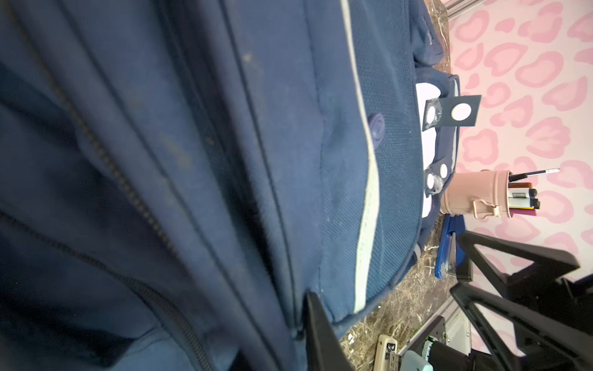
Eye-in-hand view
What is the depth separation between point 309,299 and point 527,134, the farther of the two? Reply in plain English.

About 0.432 meters further away.

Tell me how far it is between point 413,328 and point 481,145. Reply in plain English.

Approximately 0.506 meters.

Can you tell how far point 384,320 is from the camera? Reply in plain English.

About 0.341 meters from the camera.

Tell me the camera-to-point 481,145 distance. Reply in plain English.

Maybe 0.582 meters.

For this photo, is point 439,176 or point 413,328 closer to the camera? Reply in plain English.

That would be point 439,176.

